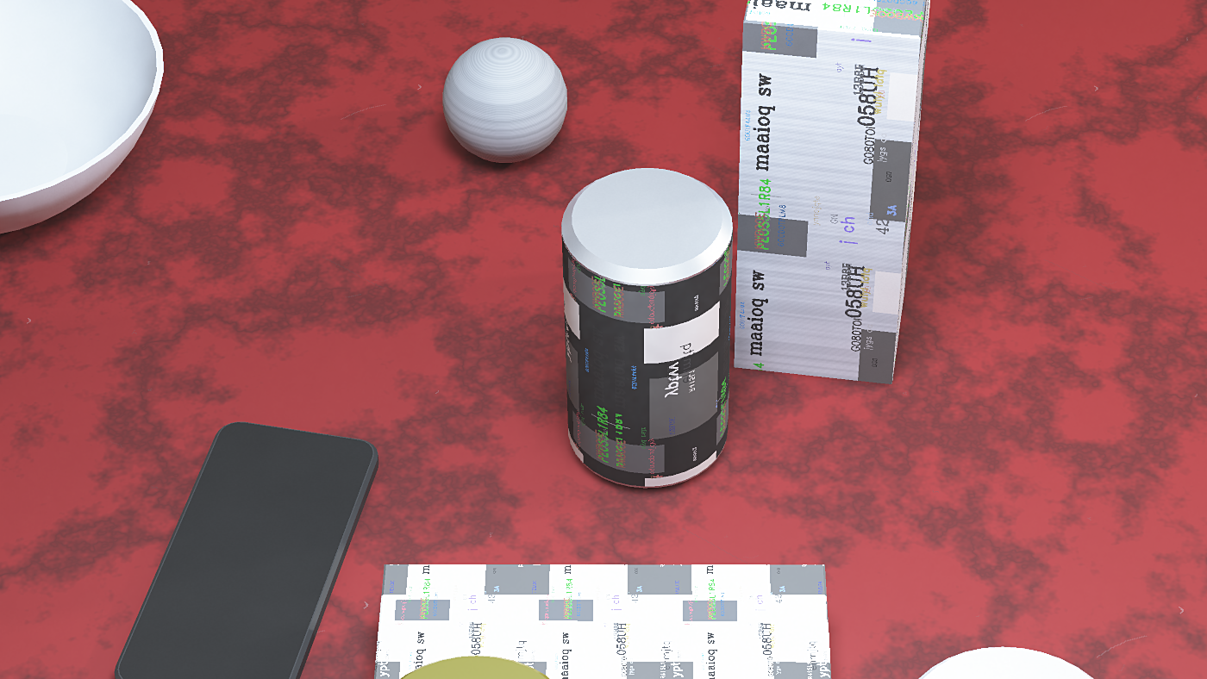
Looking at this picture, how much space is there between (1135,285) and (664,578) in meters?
0.29

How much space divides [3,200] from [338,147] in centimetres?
17.2

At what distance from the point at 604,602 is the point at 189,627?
0.16m

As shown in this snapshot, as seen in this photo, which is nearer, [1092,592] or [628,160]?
[1092,592]

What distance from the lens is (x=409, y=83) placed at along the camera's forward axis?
1.34 m

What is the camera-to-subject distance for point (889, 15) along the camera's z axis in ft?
3.51

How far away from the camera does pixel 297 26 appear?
53.99 inches

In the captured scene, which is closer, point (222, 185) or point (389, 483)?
point (389, 483)

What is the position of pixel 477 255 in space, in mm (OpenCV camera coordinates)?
(-56, -37, 1253)

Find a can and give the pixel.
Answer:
[647, 326]

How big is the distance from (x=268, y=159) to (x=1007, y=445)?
370 mm

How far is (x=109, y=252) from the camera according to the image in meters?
1.26

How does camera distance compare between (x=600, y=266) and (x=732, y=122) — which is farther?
(x=732, y=122)

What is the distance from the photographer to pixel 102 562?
112.8 centimetres

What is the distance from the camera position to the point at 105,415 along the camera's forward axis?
3.892 feet

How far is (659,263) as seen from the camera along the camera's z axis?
1.07 meters

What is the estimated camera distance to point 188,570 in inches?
43.84

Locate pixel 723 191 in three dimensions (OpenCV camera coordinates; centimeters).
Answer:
(5.4, -6.7, 128.1)
